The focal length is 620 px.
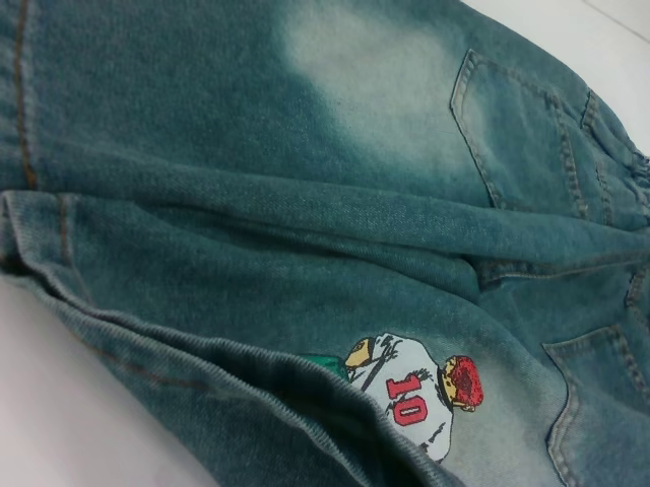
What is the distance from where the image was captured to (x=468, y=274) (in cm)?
28.9

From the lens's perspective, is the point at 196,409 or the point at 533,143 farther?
the point at 533,143

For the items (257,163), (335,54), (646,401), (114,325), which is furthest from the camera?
(646,401)

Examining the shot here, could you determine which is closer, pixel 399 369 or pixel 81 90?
pixel 81 90

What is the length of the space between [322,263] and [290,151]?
5.6 cm

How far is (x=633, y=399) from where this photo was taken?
37.4 centimetres

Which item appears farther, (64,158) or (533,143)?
(533,143)

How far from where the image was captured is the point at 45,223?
0.172 metres

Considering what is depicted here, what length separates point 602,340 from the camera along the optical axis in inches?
14.72

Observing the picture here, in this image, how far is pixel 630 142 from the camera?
0.485 metres

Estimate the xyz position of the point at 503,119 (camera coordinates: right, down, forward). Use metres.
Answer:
(0.114, -0.079, 0.384)

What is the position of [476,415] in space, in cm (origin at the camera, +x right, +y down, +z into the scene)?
(7.1, 7.6, 28.0)

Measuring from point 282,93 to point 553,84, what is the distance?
0.248m

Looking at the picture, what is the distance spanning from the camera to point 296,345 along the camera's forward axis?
225 mm

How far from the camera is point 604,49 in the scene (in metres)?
0.594

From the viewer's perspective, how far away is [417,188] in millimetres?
313

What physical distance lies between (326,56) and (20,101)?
6.14 inches

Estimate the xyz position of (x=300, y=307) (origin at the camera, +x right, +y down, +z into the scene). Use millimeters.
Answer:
(-7, 23, 230)

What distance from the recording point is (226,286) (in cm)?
20.9

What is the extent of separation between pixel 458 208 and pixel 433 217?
0.062ft

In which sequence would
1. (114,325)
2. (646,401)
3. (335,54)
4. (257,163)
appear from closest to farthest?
(114,325), (257,163), (335,54), (646,401)

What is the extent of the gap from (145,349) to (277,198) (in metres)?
0.070

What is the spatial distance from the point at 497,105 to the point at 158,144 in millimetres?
241
